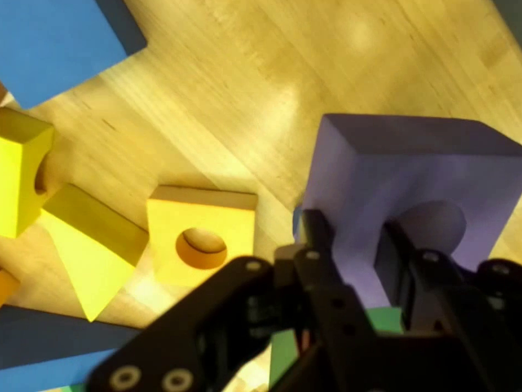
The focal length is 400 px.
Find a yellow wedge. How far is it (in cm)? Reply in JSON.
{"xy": [93, 260], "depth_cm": 28.9}
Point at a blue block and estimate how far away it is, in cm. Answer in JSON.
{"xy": [39, 45], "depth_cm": 21.8}
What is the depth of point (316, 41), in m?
0.248
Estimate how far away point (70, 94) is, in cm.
27.1
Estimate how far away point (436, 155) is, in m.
0.138
